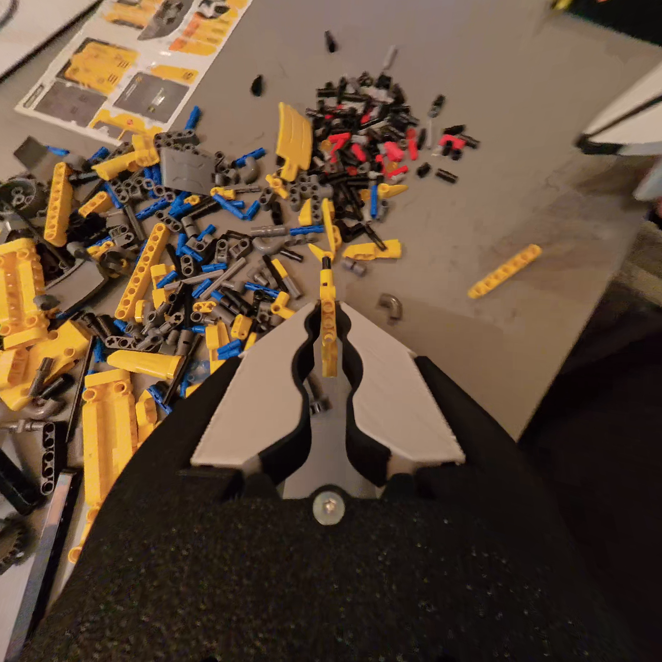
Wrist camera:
From the camera, how far is the desk located at (501, 200) (centimeters)?

20.3

please estimate depth for the point at (130, 162)
(in centimeters)

20.5

Tell me how far it is between the desk located at (501, 200) and the yellow beam located at (327, 315). (in centimeters)

16.6

Which one is farther, camera-wise: the yellow beam located at (327, 315) or the point at (517, 309)?

point at (517, 309)

In the actual world, the point at (130, 162) is how far from the point at (503, 347) (centimeters)?

29.3

Guess how far the point at (581, 541) is from the lens. (in centimeters)

17.1

